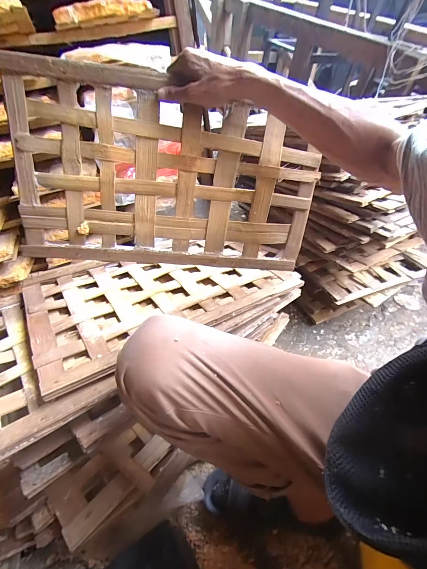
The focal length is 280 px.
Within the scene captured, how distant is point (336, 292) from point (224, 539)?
0.60 m

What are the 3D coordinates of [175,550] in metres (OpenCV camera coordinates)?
(-0.071, 0.490, 0.510)

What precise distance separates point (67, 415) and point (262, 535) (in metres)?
0.44

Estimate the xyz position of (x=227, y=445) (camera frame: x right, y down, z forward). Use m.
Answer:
(0.016, 0.191, 0.328)

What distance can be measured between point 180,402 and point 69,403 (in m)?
0.19

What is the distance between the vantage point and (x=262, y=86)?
400mm

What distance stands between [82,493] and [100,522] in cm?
5.7

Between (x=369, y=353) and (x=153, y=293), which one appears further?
(x=369, y=353)

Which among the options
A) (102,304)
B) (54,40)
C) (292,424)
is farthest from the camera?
(54,40)

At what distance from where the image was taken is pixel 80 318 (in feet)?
1.62

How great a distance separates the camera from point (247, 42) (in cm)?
160.2

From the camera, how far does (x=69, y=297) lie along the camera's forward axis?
0.54m

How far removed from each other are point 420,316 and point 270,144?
77.9cm

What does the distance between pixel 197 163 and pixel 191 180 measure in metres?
0.03

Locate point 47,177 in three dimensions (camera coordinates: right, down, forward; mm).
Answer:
(-284, -184, 470)

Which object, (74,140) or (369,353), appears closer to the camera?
(74,140)

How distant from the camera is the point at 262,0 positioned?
4.410 ft

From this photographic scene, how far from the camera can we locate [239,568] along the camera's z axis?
0.49 m

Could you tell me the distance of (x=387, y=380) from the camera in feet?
0.94

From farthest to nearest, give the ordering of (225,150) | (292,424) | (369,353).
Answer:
(369,353) → (225,150) → (292,424)

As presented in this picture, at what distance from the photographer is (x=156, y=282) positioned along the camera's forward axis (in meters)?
0.60

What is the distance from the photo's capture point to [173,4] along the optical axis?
702 millimetres
